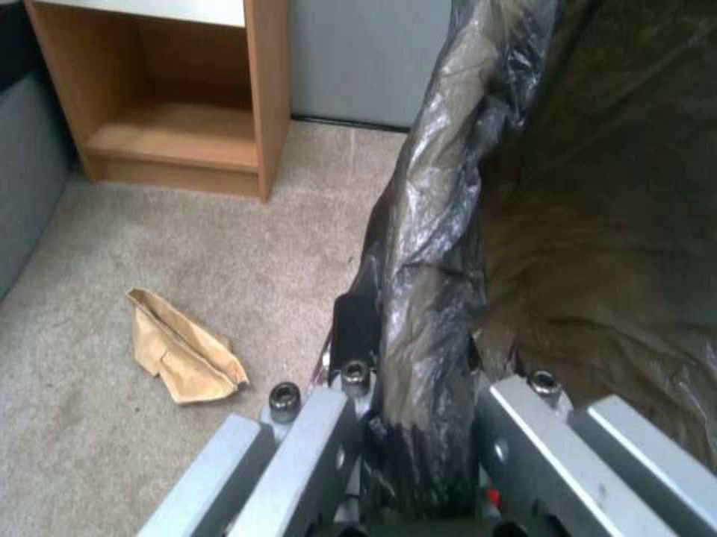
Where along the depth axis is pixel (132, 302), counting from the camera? around 22.9 in
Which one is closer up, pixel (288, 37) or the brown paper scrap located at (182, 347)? the brown paper scrap located at (182, 347)
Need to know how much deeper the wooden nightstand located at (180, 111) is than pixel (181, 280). around 9.0 in
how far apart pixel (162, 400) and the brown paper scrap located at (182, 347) around 2.5 in
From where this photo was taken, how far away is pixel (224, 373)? around 21.8 in
